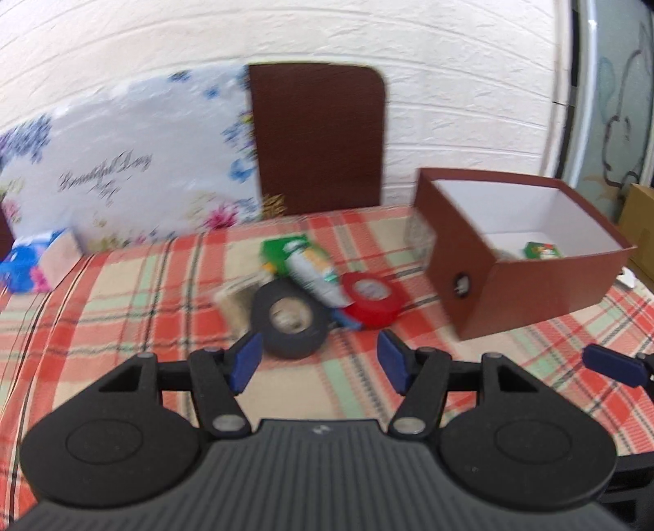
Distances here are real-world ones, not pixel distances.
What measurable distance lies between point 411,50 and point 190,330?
515 mm

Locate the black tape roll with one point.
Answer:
(292, 319)

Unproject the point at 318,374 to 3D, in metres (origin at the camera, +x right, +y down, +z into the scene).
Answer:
(0.001, 0.094, 0.251)

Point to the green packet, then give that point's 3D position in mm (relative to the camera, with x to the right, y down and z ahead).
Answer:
(541, 250), at (328, -21, 359)

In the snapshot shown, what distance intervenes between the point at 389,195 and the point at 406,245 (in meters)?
0.174

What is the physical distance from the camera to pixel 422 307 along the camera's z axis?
0.313 metres

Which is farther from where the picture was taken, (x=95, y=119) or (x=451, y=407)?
(x=95, y=119)

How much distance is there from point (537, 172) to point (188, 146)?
30.47 inches

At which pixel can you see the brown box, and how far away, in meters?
(528, 286), 0.233 meters

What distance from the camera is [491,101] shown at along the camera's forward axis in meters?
0.472

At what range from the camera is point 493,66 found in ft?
1.403

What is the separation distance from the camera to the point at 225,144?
1.302ft

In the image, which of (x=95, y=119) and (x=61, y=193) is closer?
(x=95, y=119)

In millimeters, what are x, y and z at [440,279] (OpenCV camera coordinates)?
(133, 16, 314)

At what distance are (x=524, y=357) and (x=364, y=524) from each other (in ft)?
0.978

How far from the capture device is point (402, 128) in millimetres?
472

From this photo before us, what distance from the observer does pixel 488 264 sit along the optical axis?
221 mm

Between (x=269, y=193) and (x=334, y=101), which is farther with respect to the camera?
(x=269, y=193)

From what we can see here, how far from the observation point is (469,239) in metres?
0.247

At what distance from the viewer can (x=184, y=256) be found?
1.262 feet
